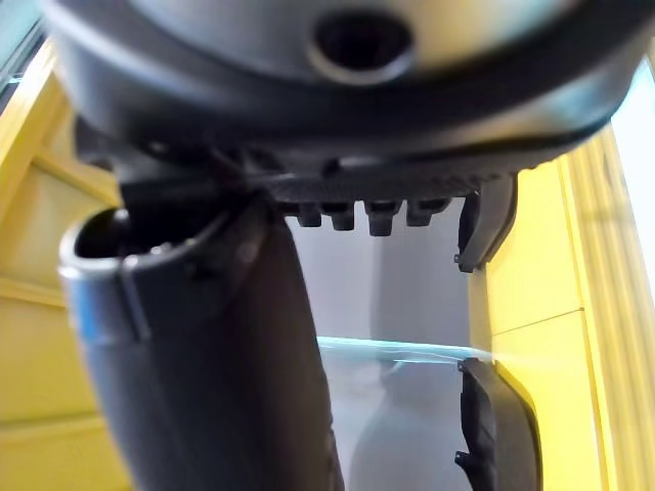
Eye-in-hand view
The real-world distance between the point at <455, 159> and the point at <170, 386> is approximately 8.0 cm.
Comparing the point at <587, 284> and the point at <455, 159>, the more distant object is the point at <587, 284>.
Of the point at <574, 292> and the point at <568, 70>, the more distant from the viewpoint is the point at <574, 292>.
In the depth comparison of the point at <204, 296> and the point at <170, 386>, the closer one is the point at <204, 296>.
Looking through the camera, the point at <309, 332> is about 5.6 cm away.
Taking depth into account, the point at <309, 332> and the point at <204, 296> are 2.0 cm apart.
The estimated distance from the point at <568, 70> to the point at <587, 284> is 11.3 cm.
